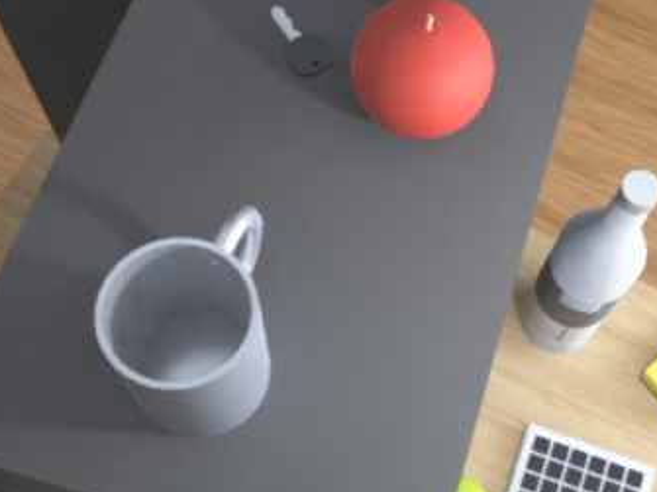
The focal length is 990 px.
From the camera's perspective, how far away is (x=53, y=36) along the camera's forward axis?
894 millimetres

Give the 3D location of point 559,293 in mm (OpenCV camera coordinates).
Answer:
(205, 42, 864)

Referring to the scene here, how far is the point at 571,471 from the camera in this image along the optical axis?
3.032 feet

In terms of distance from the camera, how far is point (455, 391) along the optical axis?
0.511 m

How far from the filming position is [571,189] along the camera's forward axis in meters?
1.994

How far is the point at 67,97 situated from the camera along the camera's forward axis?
986mm

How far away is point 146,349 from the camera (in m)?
0.516

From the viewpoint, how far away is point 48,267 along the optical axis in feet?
1.767

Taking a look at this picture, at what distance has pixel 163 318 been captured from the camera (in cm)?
51.6

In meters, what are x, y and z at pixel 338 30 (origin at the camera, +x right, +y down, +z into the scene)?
(0.006, -0.129, 0.599)

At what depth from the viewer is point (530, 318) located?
961mm
